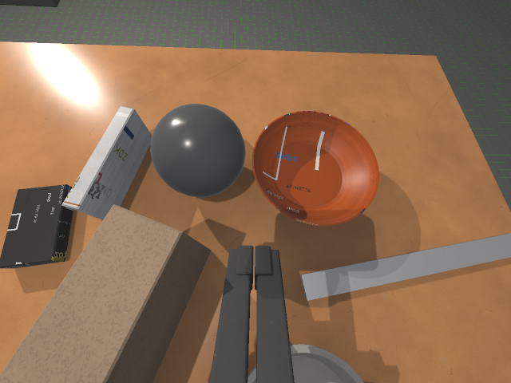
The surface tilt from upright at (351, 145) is 41 degrees.
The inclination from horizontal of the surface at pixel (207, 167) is 50 degrees.
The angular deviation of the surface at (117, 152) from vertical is 0 degrees.
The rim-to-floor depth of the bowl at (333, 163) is 2.1 centimetres.
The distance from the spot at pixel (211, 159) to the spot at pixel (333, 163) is 11.6 centimetres.
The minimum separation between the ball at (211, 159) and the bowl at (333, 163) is 0.5 centimetres.
